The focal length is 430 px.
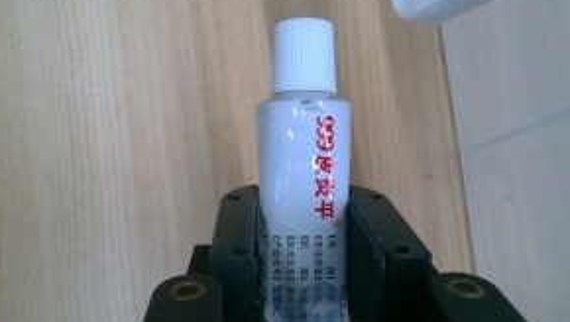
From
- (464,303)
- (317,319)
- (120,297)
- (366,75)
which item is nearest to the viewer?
(464,303)

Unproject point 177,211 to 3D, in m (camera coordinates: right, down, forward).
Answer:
(-0.037, 0.017, 0.146)

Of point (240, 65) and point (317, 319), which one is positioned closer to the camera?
point (317, 319)

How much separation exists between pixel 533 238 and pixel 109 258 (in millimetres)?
151

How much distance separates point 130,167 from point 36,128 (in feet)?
0.118

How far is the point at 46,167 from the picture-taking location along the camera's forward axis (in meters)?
0.144

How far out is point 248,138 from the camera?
152 mm

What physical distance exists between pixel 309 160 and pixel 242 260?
2.7 cm

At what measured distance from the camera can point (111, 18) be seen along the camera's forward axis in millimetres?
155

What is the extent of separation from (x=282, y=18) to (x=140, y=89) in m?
0.058

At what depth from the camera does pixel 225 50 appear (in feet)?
0.516

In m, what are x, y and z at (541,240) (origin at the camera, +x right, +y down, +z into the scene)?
(0.093, 0.029, 0.157)

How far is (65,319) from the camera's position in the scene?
0.136m

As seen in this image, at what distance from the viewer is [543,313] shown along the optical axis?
153 mm

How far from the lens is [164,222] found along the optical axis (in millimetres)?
145

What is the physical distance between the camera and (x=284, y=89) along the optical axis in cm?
9.6

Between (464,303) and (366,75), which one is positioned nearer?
(464,303)

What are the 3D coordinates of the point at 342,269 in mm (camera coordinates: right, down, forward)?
(13, 24, 93)

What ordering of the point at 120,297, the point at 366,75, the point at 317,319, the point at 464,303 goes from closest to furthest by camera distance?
the point at 464,303, the point at 317,319, the point at 120,297, the point at 366,75

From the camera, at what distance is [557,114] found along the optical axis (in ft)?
0.543

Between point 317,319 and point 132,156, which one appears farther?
point 132,156

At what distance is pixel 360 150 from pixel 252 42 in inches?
2.19

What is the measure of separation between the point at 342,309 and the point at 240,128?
80 millimetres
